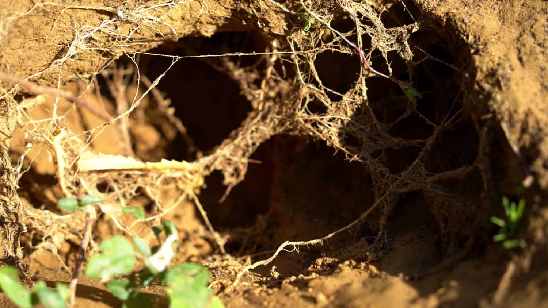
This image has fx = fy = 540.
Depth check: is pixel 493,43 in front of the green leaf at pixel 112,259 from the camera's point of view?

no

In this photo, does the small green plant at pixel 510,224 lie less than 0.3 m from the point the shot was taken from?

yes

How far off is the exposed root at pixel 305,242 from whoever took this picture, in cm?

Depth: 26.9 cm.

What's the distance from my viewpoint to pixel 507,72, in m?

Its depth is about 0.227 m.

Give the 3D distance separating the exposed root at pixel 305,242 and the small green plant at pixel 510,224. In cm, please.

Close to 10.0 cm.

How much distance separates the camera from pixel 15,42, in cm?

26.0 cm or so.

